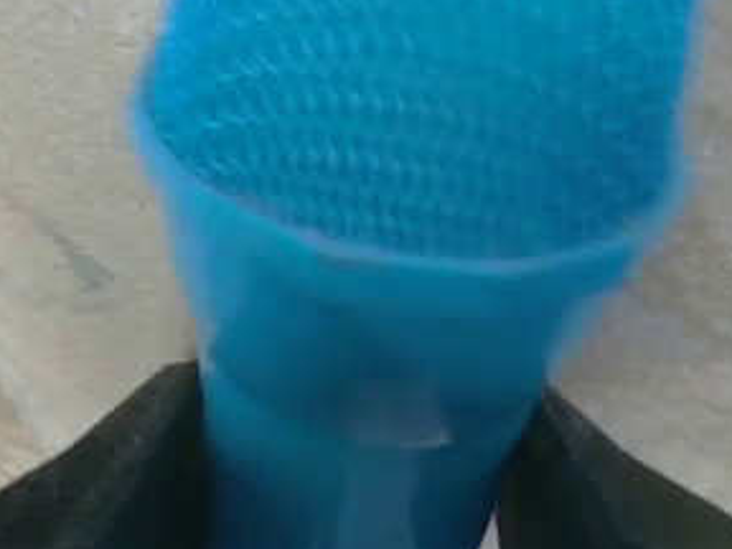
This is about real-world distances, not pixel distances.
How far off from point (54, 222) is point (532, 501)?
71 millimetres

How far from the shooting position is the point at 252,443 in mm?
112

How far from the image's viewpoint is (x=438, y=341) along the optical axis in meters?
0.10

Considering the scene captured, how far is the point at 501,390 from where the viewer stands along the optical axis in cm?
10.6

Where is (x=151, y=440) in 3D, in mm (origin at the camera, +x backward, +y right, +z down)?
(-109, -21, 16)

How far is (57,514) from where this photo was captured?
0.294 feet

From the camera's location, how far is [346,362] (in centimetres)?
9.9

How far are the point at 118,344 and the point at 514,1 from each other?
3.28 inches

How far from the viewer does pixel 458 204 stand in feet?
0.30

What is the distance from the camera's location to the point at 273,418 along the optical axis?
10.7 cm

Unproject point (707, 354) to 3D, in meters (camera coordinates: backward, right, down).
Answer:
(-0.147, 0.045, 0.011)

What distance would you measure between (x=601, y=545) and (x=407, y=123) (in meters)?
0.04

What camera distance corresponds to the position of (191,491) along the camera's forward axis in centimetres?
12.1

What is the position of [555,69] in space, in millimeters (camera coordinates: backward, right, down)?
(-92, 16, -17)

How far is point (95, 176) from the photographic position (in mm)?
137
